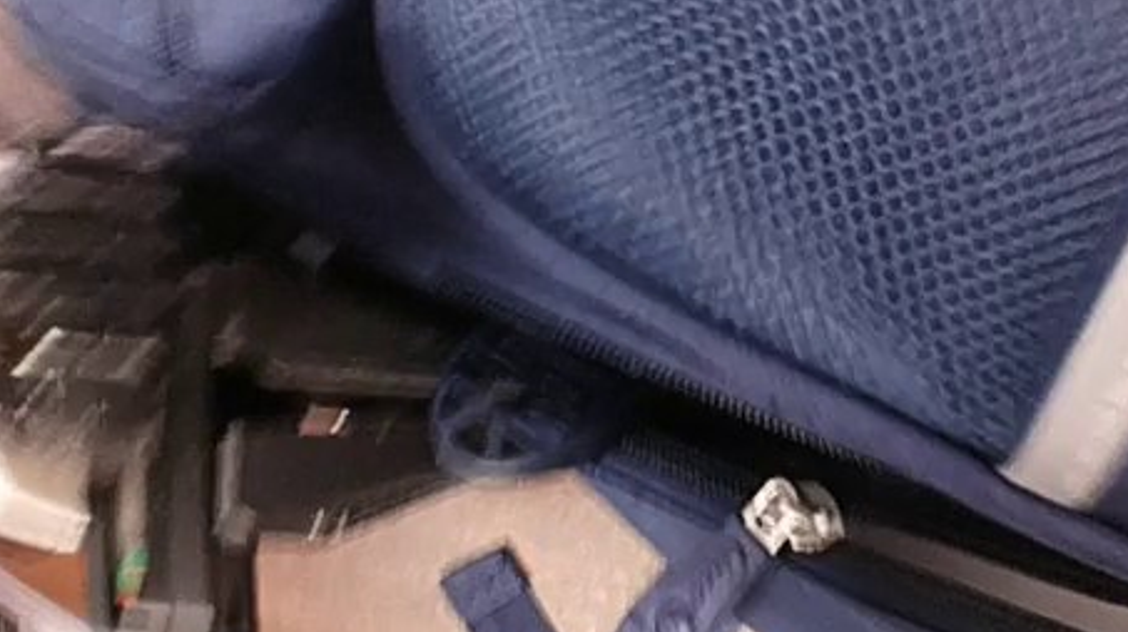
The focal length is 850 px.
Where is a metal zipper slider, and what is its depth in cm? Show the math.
Pixel: (790, 518)
Edges: (762, 547), (825, 491)
Size in pixels = sqrt((825 - 762)^2 + (547 - 491)^2) = 84 px
Physical size ≈ 1.4 cm
Depth = focal length * physical size / size in pixels = 850 * 1.4 / 84 = 14.2 cm
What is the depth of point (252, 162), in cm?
14.5
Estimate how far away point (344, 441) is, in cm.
14.5
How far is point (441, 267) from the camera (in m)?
0.15
